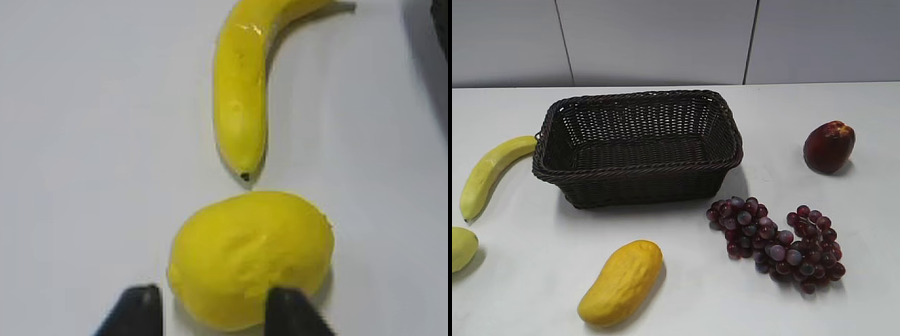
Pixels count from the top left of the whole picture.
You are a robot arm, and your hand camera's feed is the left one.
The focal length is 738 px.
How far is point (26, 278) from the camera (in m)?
0.405
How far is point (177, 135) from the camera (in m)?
0.470
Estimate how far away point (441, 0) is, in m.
0.475
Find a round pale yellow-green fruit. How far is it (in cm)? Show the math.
Pixel: (252, 259)
Edge pixels: (175, 297), (323, 216)
Apparent size = sqrt((323 - 175)^2 + (297 - 216)^2) = 169 px
True size: about 8.4 cm
Distance from the camera = focal length * true size / apparent size = 738 * 8.4 / 169 = 36.7 cm
